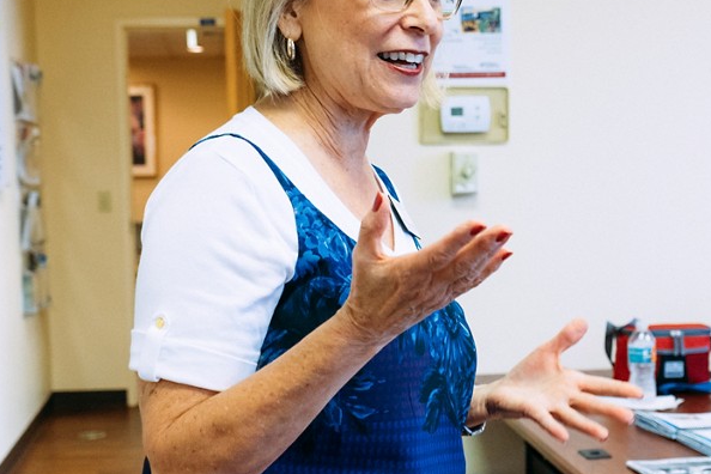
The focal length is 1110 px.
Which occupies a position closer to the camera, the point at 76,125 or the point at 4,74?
the point at 4,74

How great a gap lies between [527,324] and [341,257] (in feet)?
7.83

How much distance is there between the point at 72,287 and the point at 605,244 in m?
4.48

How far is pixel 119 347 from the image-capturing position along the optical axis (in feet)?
23.4

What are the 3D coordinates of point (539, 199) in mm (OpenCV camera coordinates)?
(565, -115, 3388)

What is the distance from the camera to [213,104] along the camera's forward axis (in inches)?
417

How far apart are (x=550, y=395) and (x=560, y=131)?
2.35 metres

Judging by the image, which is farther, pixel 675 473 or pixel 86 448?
pixel 86 448

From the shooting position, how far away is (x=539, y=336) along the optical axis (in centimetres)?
337

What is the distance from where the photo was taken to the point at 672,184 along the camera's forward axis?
343 cm

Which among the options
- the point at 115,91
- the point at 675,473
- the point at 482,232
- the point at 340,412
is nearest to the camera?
the point at 482,232

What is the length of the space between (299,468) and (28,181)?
5.52 metres

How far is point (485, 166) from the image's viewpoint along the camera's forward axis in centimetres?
337

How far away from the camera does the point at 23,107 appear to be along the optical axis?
6.13 meters

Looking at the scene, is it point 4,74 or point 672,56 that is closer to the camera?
point 672,56

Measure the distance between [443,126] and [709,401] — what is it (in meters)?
1.11

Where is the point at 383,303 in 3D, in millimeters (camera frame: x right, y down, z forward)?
(23, 53, 884)

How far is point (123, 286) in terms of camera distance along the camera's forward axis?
23.2 ft

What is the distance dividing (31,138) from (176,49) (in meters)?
3.67

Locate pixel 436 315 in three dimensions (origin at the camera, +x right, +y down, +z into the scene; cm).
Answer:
(9, 8, 116)

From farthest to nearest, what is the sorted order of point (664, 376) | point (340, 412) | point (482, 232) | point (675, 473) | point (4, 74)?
point (4, 74) → point (664, 376) → point (675, 473) → point (340, 412) → point (482, 232)

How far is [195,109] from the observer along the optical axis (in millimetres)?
10604

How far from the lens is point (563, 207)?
340 cm
